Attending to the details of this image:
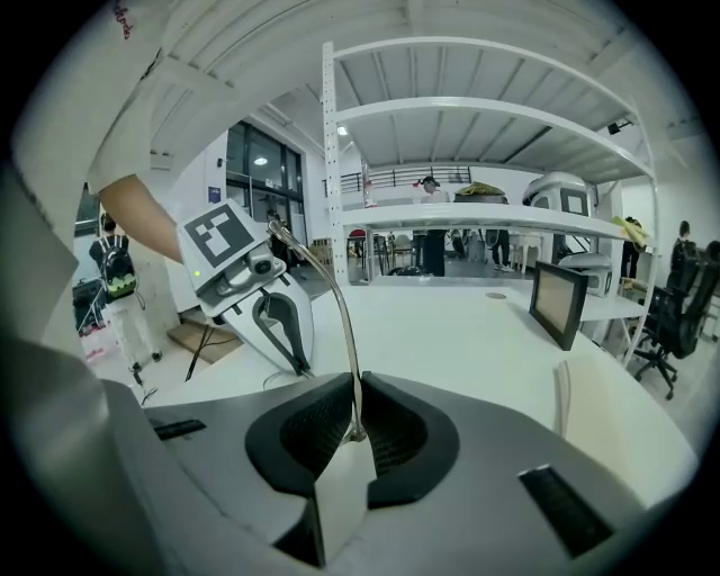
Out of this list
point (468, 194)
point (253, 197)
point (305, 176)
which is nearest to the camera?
point (468, 194)

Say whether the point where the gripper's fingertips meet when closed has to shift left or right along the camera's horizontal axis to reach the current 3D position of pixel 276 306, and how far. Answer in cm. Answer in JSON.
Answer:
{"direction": "left", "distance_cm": 9.1}

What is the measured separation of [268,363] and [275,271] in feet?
0.45

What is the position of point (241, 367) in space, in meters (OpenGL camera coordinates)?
(-0.172, -0.118, -0.204)

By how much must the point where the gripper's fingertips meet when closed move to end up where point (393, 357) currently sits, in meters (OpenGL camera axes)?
(0.053, -0.044, -0.114)

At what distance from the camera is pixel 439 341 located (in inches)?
9.50

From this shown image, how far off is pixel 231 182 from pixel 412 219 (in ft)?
15.44

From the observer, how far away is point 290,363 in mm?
156

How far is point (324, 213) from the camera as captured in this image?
5.91 metres

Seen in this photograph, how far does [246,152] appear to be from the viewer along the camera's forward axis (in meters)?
3.30

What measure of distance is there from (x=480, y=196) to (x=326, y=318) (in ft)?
3.01

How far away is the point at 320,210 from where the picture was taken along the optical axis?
5749 mm

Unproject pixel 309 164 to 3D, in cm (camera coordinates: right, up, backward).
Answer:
(-178.2, 434.1, -520.4)

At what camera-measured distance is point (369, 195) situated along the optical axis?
0.86 m

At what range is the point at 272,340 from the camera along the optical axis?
0.16 meters

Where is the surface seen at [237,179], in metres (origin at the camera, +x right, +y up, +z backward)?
(-2.957, 2.593, -3.205)

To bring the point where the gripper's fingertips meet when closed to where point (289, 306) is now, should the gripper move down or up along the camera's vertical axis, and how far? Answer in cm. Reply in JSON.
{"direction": "up", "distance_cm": 3.0}

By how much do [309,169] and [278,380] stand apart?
22.440ft

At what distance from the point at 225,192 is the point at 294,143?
326.7cm

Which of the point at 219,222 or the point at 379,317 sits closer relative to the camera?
the point at 219,222

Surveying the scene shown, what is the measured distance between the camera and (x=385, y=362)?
210mm

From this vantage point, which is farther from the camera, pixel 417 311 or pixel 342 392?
pixel 417 311

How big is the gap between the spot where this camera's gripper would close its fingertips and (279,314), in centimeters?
12.6

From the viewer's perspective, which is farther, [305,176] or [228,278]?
[305,176]

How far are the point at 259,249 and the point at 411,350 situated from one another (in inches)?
9.11

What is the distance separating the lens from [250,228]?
15.4cm

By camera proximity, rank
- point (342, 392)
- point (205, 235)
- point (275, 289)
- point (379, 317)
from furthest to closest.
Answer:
point (379, 317), point (275, 289), point (205, 235), point (342, 392)
